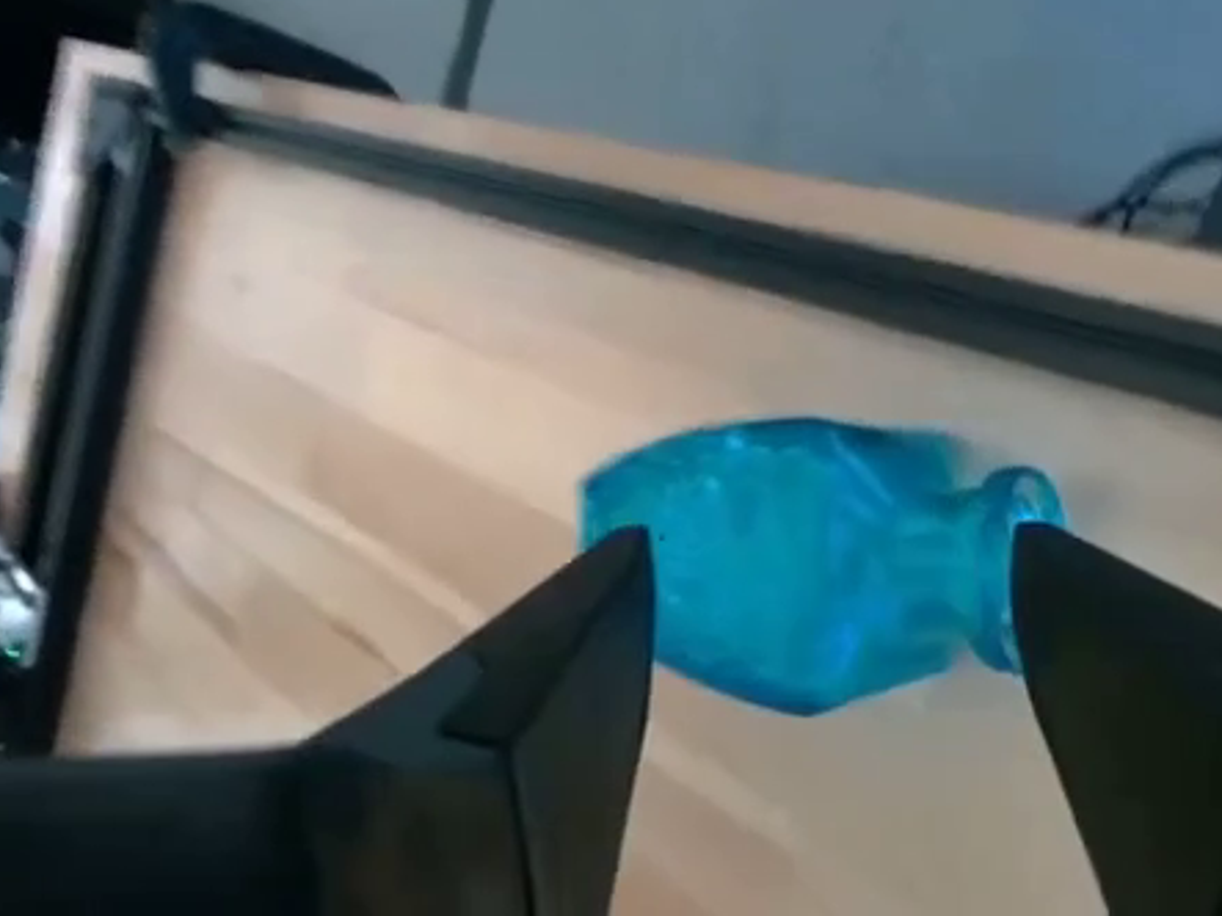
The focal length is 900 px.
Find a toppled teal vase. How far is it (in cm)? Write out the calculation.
Location: (815, 564)
Edges: (799, 713), (833, 419)
Size in pixels = sqrt((833 - 799)^2 + (713 - 419)^2) = 296 px
Physical size: about 6.9 cm
Depth = focal length * physical size / size in pixels = 900 * 6.9 / 296 = 21.0 cm
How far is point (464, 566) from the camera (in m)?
0.366
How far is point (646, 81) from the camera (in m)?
1.449
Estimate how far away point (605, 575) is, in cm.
8.7
